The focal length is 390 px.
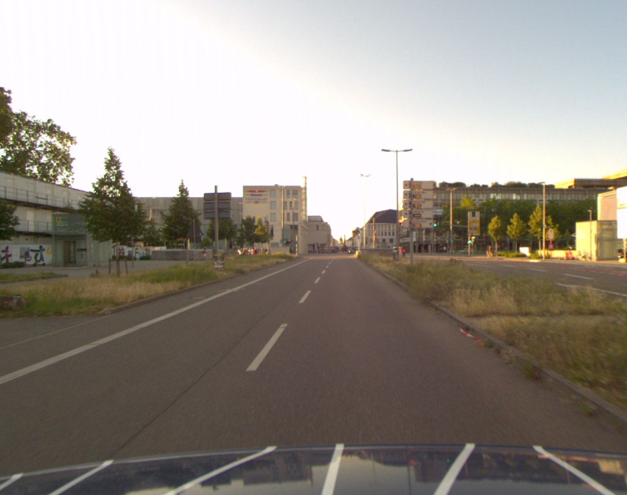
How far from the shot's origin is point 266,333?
7.72 meters

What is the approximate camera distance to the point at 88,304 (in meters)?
11.3

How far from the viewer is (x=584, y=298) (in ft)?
26.4

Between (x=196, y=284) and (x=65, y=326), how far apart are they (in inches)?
297

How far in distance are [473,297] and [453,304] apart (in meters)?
0.73

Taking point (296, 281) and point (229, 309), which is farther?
point (296, 281)

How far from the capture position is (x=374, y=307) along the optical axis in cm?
1012

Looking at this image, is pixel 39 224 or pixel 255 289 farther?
pixel 39 224

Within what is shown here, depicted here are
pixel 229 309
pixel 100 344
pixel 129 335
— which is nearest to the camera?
pixel 100 344

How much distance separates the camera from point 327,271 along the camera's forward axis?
2487cm

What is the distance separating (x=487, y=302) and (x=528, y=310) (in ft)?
2.81

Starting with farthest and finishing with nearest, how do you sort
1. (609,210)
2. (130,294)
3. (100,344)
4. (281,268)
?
(609,210) > (281,268) > (130,294) > (100,344)

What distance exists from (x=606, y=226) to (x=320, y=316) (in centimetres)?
4145

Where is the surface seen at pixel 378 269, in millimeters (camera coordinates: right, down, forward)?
(4057, 1346, 23325)

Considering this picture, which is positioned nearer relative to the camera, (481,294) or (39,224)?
(481,294)

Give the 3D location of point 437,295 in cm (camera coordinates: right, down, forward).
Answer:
(307, 118, 921)

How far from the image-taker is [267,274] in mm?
24532

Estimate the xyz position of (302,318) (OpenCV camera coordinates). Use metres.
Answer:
(-0.23, 1.69, 9.20)

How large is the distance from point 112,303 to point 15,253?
32.5 meters

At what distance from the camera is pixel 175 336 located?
25.9 ft

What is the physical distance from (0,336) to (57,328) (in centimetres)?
97

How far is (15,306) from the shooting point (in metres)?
10.3

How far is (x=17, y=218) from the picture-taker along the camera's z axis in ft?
112
